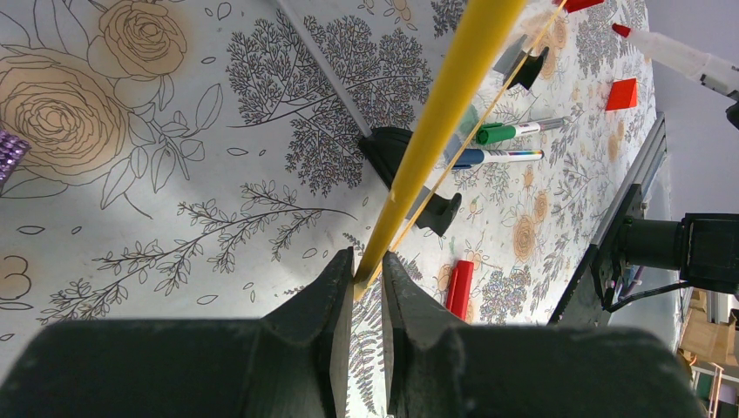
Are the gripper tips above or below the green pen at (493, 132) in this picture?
In the picture, the gripper tips are below the green pen at (493, 132).

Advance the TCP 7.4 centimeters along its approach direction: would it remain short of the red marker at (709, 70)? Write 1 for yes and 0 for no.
0

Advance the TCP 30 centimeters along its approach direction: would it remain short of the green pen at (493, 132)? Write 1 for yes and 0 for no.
0

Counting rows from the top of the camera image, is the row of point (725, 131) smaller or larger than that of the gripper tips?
The row number is smaller for point (725, 131).

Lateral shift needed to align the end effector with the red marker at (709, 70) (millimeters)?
Approximately 129 millimeters to the right.

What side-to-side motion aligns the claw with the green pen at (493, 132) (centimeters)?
Roughly 9.2 centimeters to the right.

